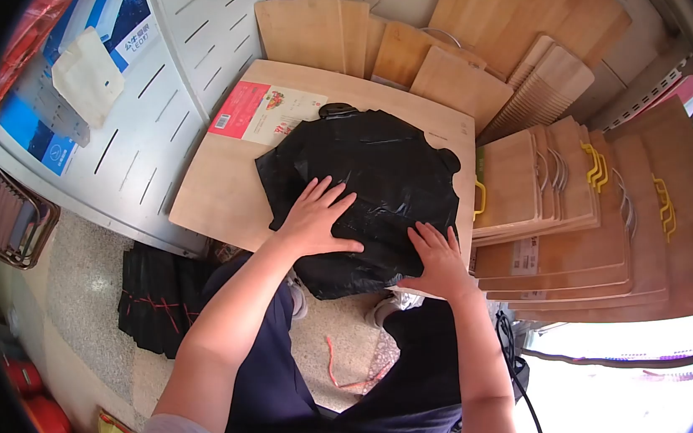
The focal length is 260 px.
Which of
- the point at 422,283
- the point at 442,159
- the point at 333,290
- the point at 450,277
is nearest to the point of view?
the point at 450,277

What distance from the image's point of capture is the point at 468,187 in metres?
0.561

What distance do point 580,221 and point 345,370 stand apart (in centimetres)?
82.1

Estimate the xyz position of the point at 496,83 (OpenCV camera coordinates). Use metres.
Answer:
(0.393, -0.352, 0.528)

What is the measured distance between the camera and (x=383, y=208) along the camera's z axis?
491mm

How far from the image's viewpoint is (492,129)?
27.54 inches

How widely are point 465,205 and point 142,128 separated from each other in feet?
2.356

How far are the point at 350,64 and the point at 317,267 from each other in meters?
0.585

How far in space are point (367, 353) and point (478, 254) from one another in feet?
1.644

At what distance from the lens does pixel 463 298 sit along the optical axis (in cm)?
33.9

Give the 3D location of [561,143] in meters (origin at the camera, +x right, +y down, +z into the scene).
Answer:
(0.553, -0.188, 0.472)

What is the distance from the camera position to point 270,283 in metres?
0.354

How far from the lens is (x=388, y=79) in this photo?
2.227 feet

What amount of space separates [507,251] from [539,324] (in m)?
0.352

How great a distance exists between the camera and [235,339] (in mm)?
298

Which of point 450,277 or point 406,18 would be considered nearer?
point 450,277

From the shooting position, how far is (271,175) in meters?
0.496

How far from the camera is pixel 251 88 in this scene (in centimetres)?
58.6

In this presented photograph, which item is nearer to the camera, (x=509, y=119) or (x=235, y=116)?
(x=235, y=116)

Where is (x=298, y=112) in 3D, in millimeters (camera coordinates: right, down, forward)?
(-117, -248, 576)

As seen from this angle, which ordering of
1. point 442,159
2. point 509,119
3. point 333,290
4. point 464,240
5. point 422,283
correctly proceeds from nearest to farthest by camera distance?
point 422,283 < point 333,290 < point 464,240 < point 442,159 < point 509,119

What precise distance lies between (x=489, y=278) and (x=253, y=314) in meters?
0.659

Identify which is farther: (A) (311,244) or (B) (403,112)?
(B) (403,112)
